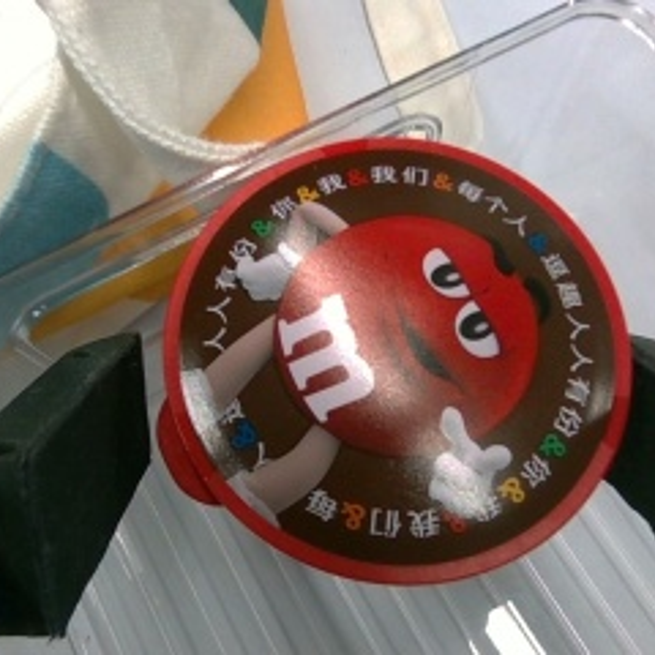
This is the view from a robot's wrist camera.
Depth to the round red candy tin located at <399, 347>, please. About 8.3 centimeters
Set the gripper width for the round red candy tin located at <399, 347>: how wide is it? About 6.4 centimeters
